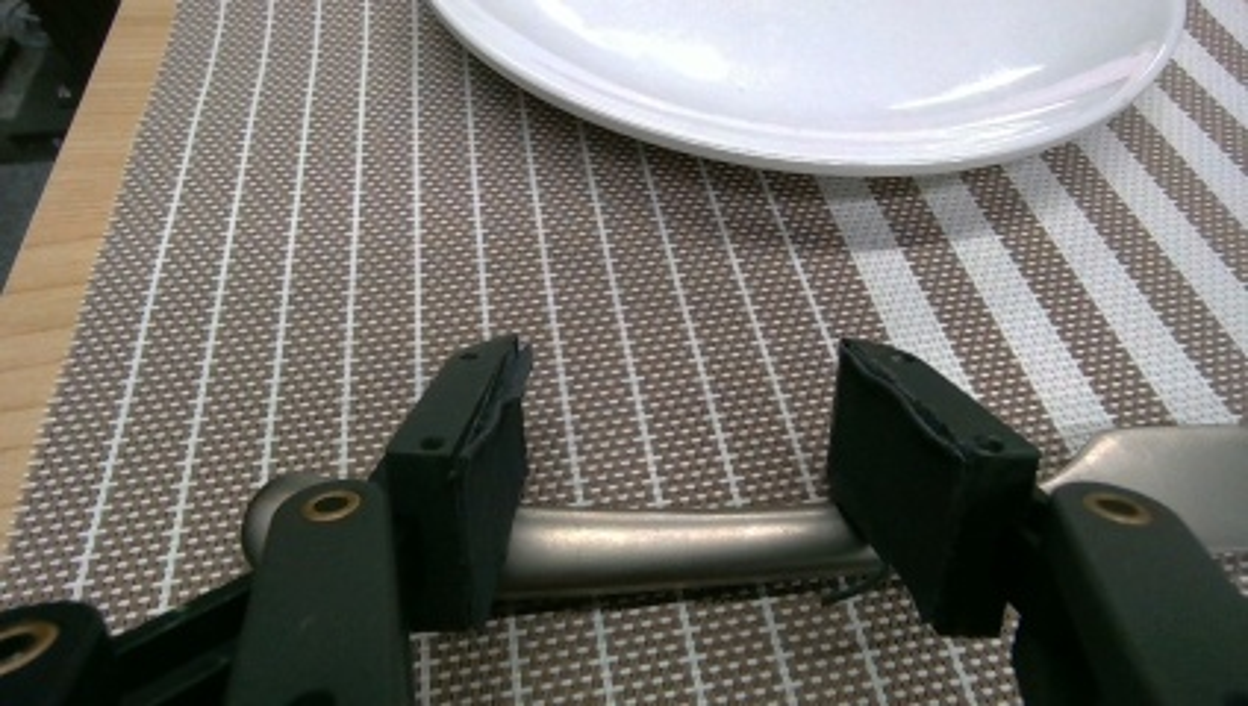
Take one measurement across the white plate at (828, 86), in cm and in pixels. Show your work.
Actual size ≈ 13.0 cm
Edge pixels: (531, 88), (1140, 88)
Apparent size = 1140 − 531 = 609 px
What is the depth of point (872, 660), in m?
0.09
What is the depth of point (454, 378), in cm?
8.2
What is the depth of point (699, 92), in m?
0.15
